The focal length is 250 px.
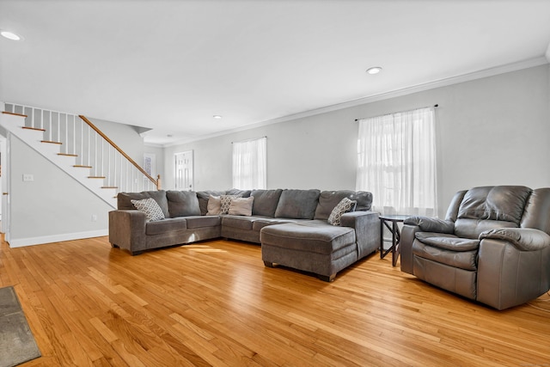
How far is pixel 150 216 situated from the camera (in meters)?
4.12

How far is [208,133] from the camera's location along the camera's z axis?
22.8 feet

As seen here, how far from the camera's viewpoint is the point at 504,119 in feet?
10.4

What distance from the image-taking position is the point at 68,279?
270cm

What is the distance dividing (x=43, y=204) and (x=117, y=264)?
2703 millimetres

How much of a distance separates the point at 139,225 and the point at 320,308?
2948 mm

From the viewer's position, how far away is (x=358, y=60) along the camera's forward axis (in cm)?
300

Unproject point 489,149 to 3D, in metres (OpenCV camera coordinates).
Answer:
(2.74, -0.44, 3.24)

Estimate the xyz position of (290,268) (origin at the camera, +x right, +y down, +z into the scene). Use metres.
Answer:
(0.18, 1.03, 3.07)

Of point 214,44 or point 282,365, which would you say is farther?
point 214,44

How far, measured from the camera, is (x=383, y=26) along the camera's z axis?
2.35 meters

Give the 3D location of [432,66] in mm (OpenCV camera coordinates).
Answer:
(1960, -1453, 3158)

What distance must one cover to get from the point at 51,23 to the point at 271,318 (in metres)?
3.19

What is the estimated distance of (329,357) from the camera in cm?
144

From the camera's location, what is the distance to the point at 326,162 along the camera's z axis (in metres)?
4.77

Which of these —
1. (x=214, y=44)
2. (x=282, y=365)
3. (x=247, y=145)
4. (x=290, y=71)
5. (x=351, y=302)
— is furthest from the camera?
(x=247, y=145)

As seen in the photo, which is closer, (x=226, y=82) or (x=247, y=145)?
(x=226, y=82)

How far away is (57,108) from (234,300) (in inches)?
204

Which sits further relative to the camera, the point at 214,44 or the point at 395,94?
the point at 395,94

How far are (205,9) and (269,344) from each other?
257 cm

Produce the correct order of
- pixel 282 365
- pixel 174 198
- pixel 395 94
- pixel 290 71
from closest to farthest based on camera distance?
pixel 282 365
pixel 290 71
pixel 395 94
pixel 174 198

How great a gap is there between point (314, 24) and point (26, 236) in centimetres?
566

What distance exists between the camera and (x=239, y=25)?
234 cm
